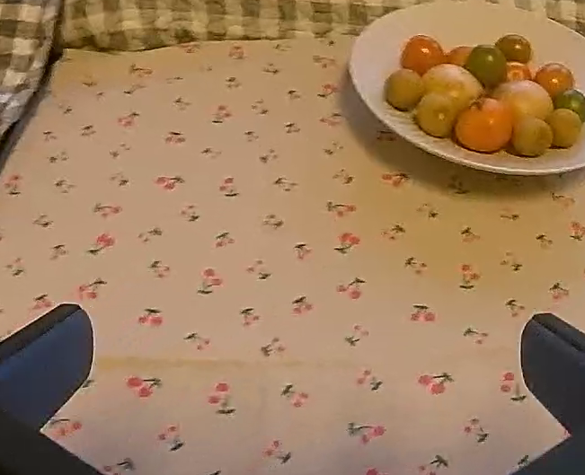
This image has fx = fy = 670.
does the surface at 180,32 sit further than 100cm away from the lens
no
